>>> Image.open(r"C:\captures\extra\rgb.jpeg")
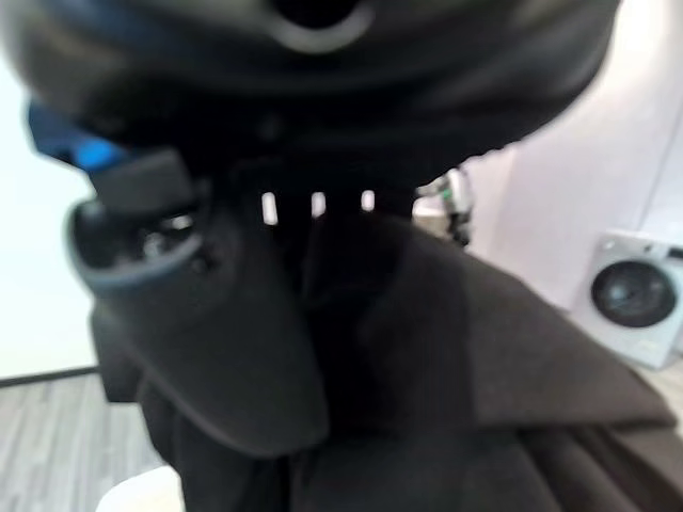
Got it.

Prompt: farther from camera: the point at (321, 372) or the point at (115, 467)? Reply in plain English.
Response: It would be the point at (115, 467).

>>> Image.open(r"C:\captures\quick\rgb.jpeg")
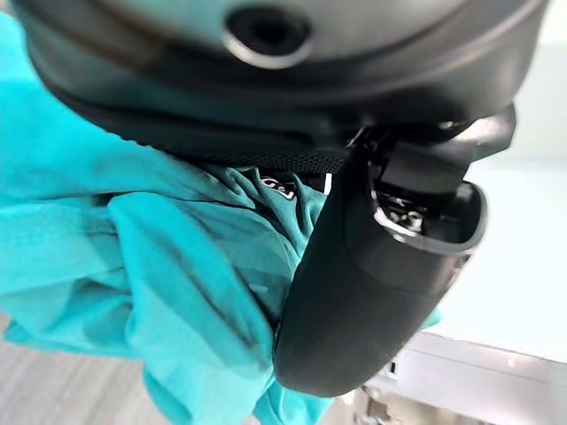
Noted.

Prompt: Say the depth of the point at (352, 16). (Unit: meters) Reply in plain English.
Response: It's about 0.039 metres away.

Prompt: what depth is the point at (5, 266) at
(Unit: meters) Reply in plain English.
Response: Somewhere near 0.079 metres.

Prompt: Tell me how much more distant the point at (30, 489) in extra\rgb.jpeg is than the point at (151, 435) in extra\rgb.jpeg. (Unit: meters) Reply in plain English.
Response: 0.762 metres behind.

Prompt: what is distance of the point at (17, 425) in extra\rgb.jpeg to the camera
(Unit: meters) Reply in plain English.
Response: Estimated at 1.065 metres.

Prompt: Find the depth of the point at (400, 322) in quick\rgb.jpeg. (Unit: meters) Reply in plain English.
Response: It's 0.071 metres away.

